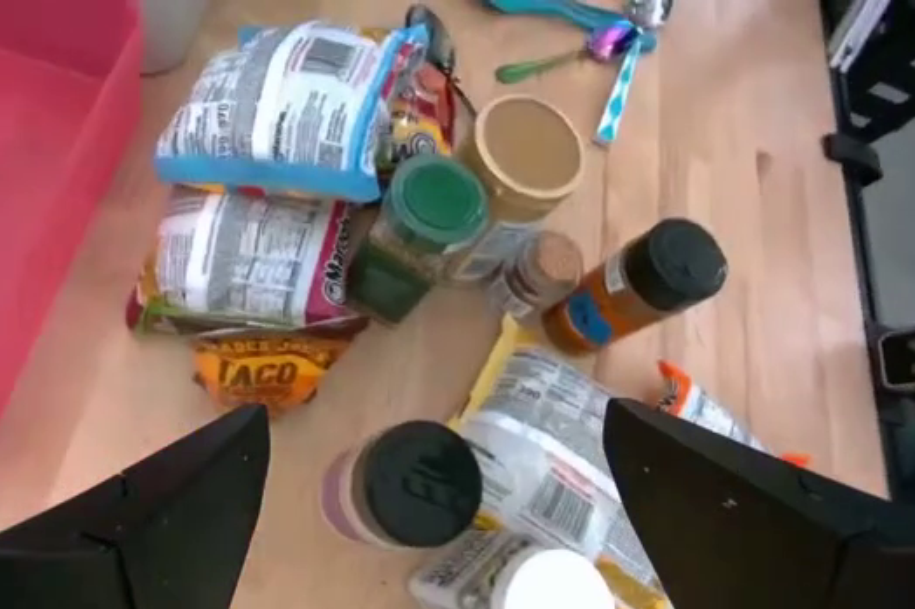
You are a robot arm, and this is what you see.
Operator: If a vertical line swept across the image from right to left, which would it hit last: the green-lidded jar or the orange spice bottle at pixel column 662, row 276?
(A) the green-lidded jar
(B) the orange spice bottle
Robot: (A)
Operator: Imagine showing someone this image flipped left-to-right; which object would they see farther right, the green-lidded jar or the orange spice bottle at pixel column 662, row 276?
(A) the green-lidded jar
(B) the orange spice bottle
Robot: (A)
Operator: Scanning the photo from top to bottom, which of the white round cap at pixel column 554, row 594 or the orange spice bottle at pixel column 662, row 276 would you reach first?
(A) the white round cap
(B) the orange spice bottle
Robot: (B)
